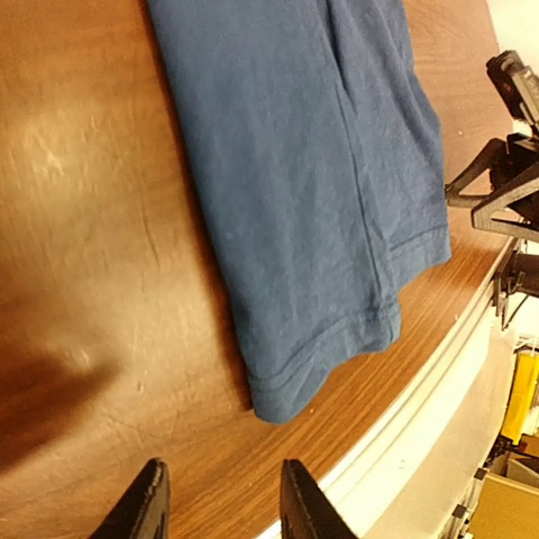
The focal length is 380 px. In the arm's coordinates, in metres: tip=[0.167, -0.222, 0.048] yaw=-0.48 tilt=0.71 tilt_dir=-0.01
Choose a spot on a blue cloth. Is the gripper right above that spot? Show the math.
Blue cloth: pixel (312, 129)
Where the gripper would land: (143, 412)
Offset right in the picture ≈ 0.077 m
Offset up in the picture ≈ 0.111 m
Picture right, in the arm's axes = (cos(yaw), sin(yaw)) = (cos(-0.48), sin(-0.48)) = (0.887, -0.462)
Picture up, in the arm's axes = (-sin(yaw), cos(yaw)) = (0.462, 0.887)
Move = offset right * picture right + offset up * picture up = 0.077 * (0.887, -0.462) + 0.111 * (0.462, 0.887) = (0.120, 0.063) m
Target = tip + move = (0.167, -0.222) + (0.120, 0.063) = (0.287, -0.159) m
Distance to move = sqrt(0.120^2 + 0.063^2) = 0.136 m
Lined up (within 0.02 m)? 0.136 >= 0.02, so no
